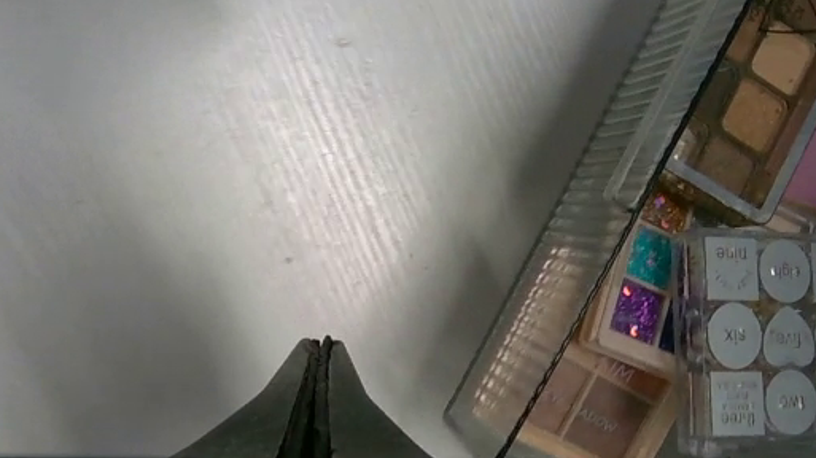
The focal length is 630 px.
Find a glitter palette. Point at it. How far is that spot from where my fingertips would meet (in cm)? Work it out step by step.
Where the fingertips would meet: at (320, 355), depth ~ 14.9 cm
Glitter palette: at (627, 325), depth ~ 20.1 cm
Ahead = object depth - fingertip depth = 20.1 - 14.9 = 5.2 cm
Right of the fingertips ~ 9.7 cm
Down from the fingertips ~ -0.4 cm
Straight-line distance = sqrt(ahead**2 + right**2 + down**2) = sqrt(5.2**2 + 9.7**2 + (-0.4)**2) = 11.0 cm
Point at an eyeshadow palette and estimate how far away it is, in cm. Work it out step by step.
Position in the image: (765, 317)
Edges: (765, 234), (765, 442)
Apparent size = 442 - 234 = 208 px
Actual size ~ 6.5 cm
Depth = focal length * actual size / apparent size = 630 * 6.5 / 208 = 19.7 cm
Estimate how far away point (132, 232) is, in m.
0.239
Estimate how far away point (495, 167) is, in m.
0.263
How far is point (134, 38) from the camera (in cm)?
23.0
